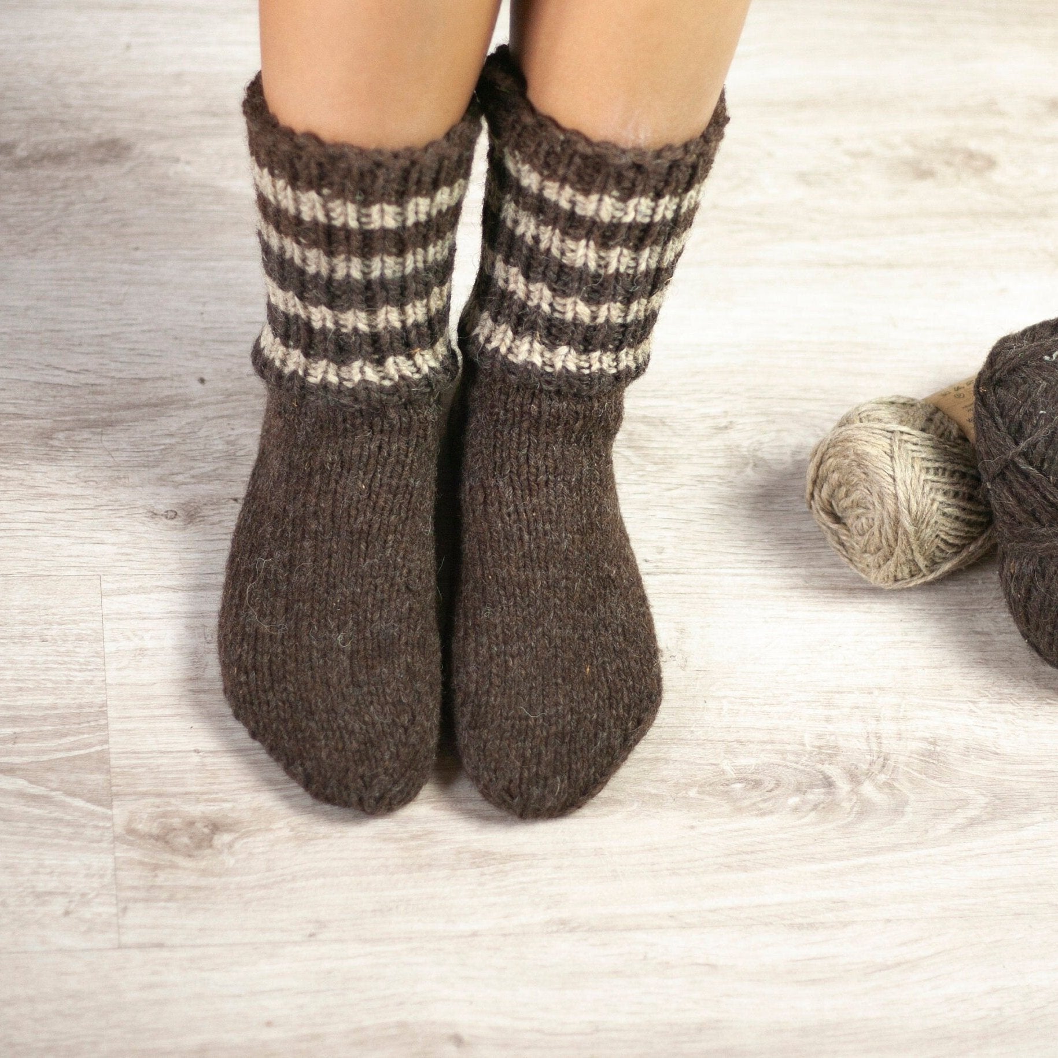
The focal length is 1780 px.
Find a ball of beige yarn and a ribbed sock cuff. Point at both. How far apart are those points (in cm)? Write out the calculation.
Ball of beige yarn: at (899, 492), depth ~ 81.9 cm
Ribbed sock cuff: at (577, 239), depth ~ 70.6 cm
Difference across the image ~ 18.0 cm
Depth difference = 81.9 - 70.6 = 11.3 cm
Straight-line distance = sqrt(difference across the image**2 + depth difference**2) = sqrt(18.0**2 + 11.3**2) = 21.3 cm
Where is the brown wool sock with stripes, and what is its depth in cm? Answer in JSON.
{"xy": [557, 450], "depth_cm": 77.5}
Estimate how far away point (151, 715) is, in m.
0.78
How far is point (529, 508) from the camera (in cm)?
77.9
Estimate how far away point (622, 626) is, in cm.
79.2
